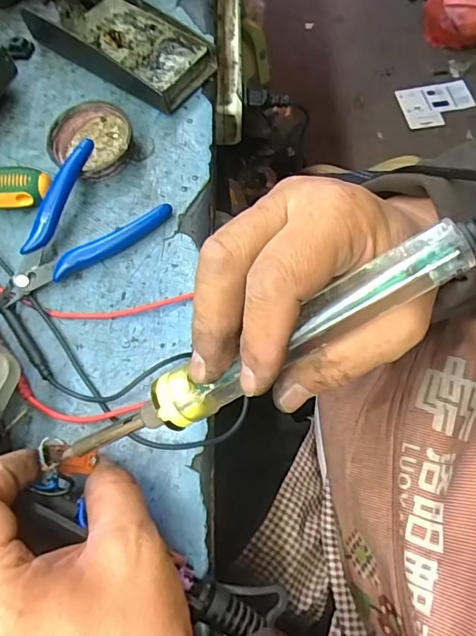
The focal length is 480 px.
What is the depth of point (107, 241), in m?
0.313
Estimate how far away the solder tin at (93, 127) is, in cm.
36.5
